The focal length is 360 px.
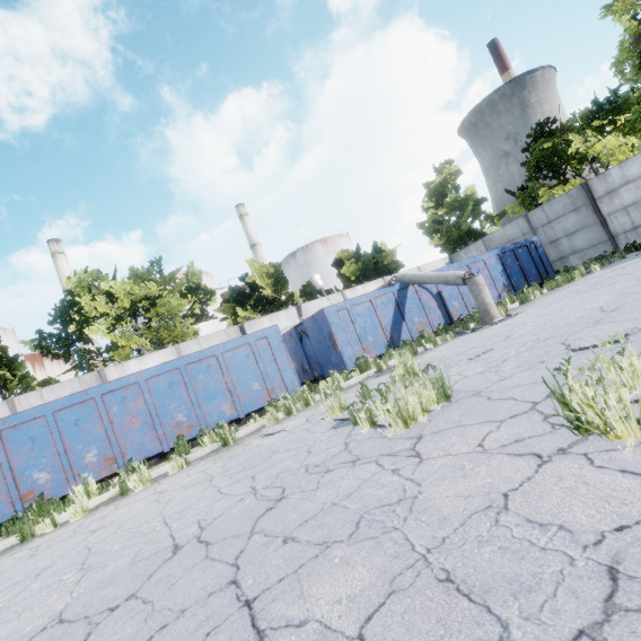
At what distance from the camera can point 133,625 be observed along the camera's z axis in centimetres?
210

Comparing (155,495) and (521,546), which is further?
(155,495)

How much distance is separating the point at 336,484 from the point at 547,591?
1926 millimetres

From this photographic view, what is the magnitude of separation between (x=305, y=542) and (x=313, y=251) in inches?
2182

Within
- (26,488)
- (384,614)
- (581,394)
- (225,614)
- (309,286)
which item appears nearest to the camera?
(384,614)

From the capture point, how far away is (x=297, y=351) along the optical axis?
552 inches

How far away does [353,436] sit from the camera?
4361 millimetres

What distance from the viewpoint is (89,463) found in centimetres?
803

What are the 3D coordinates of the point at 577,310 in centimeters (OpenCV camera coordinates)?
(483, -18, 694)

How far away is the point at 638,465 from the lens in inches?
71.4

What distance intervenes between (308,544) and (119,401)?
7.93 m

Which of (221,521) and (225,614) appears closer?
(225,614)

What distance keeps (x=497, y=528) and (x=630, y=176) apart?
64.6 ft

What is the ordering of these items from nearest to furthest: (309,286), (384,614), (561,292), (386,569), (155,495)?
(384,614) → (386,569) → (155,495) → (561,292) → (309,286)

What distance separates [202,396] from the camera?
369 inches

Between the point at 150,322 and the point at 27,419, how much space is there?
11650 mm

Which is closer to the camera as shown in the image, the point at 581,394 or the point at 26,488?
the point at 581,394

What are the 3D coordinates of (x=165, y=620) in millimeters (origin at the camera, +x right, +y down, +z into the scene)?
(-899, 1732, 2038)

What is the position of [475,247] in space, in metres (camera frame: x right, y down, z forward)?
(9.56, -4.49, 22.64)

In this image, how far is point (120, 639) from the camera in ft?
6.63

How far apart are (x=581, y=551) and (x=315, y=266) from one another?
55.6 metres

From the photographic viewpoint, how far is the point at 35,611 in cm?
287

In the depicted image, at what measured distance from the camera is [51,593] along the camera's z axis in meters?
3.12
